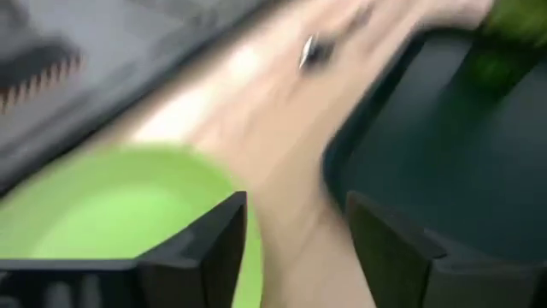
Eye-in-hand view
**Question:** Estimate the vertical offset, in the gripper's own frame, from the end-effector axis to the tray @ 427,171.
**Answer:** down by 4.6 centimetres

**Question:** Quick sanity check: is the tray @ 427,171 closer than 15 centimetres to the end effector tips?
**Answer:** no

